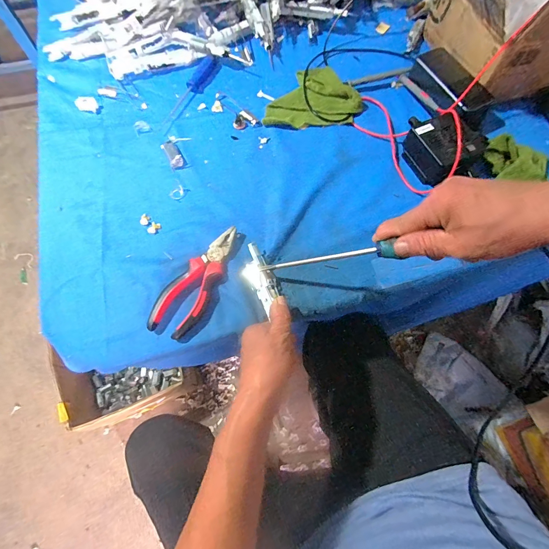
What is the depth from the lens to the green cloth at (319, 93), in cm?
51.8
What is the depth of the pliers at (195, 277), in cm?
40.0
